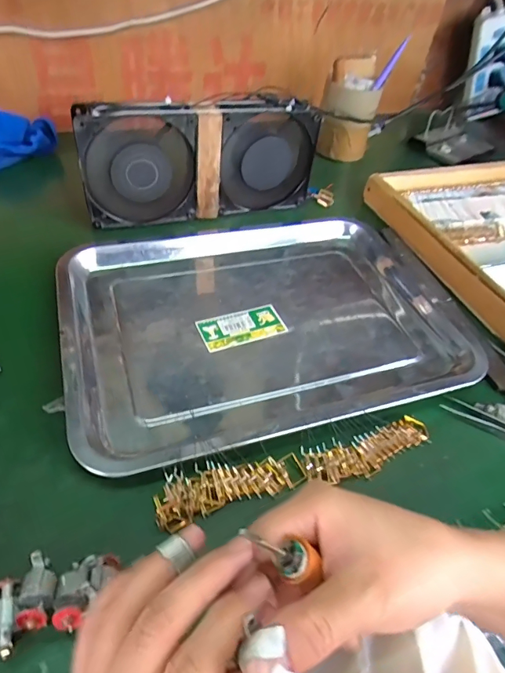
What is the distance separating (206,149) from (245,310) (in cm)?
18.7

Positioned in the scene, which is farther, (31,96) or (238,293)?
(31,96)

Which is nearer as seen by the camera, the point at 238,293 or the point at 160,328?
the point at 160,328

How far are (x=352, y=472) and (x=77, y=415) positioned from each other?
200 millimetres

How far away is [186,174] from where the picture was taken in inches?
19.36

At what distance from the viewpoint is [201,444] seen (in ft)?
1.01

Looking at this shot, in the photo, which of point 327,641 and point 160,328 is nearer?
point 327,641

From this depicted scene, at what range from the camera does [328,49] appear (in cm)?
74.1

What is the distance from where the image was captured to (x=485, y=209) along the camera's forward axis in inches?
22.53

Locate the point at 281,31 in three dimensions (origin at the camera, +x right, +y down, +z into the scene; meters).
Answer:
(0.044, -0.471, 0.682)

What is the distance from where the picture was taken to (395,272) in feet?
1.59

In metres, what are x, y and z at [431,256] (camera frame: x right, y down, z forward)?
(0.202, -0.091, 0.497)

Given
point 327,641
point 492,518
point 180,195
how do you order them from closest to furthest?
point 327,641, point 492,518, point 180,195

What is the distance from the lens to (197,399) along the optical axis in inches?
13.86

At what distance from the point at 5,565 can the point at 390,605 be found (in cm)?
22.1

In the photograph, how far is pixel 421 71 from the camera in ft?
2.75

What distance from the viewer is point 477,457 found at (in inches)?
13.30

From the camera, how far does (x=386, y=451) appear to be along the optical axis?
12.70 inches

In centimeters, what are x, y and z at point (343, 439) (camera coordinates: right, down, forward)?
(6.6, 7.5, 32.1)

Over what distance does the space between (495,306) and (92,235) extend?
0.45 m

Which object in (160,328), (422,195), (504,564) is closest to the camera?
(504,564)

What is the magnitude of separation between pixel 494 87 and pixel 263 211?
0.59 m

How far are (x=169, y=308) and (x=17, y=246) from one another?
0.21 meters
